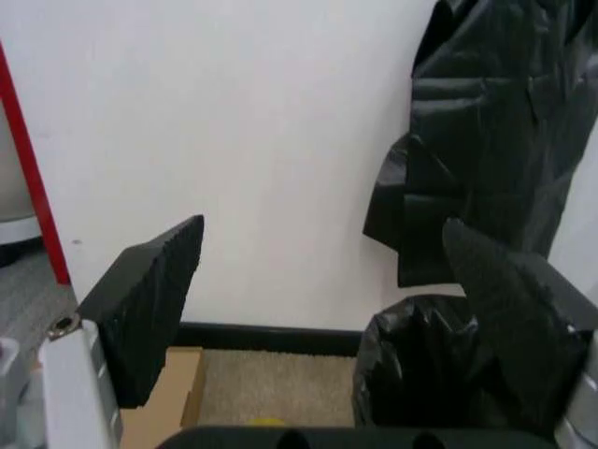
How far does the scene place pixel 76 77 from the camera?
0.447 metres

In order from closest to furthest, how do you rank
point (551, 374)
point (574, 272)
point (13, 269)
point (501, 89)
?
point (551, 374), point (501, 89), point (574, 272), point (13, 269)

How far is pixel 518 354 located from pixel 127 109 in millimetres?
515

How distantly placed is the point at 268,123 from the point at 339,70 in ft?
0.380

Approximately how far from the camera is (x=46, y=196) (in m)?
0.533

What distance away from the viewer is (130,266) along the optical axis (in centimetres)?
8.7

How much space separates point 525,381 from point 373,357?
244mm

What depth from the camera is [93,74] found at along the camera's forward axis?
0.444 meters

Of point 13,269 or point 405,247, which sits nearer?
point 405,247

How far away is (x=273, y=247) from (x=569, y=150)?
46.9 centimetres

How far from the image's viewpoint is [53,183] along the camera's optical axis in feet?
1.673

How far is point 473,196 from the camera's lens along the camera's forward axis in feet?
1.420

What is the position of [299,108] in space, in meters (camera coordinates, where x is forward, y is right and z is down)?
(0.442, 0.003, -0.126)

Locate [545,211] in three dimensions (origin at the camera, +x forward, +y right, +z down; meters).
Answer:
(0.472, 0.390, -0.014)

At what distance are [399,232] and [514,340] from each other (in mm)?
388

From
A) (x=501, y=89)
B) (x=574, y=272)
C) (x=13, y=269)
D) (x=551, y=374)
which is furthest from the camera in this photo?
(x=13, y=269)

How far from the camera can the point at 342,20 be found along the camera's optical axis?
0.403 metres

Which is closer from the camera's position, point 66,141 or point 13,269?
point 66,141

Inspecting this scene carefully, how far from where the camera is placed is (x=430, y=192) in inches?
16.98

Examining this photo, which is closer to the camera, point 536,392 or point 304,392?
point 536,392

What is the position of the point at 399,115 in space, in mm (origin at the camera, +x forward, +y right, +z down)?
(447, 151, -120)

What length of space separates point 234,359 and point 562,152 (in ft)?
2.022

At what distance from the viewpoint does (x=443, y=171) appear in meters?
0.424
